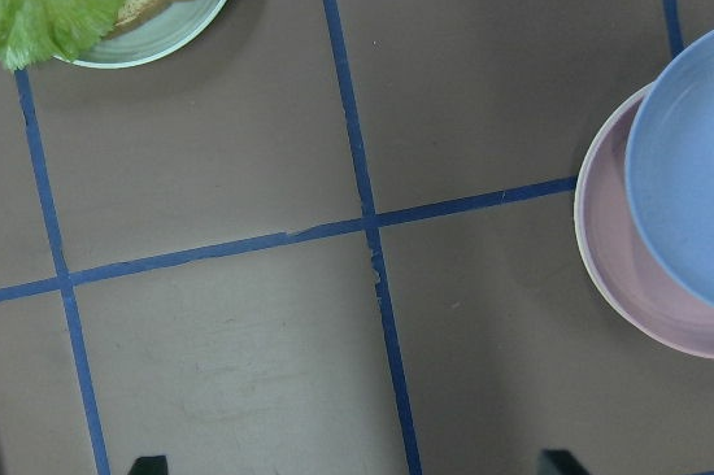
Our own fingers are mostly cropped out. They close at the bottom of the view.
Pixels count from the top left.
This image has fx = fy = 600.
how far left-right is the blue plate at (669, 162) relative to the hand
Use mm. Roughly is fine. Digits only. Use signs: + is right.
+251

Report the distance the blue plate at (669, 162) lies ahead of the fingertips along the gripper's heading. Use mm. Roughly is fine. Digits only.
288

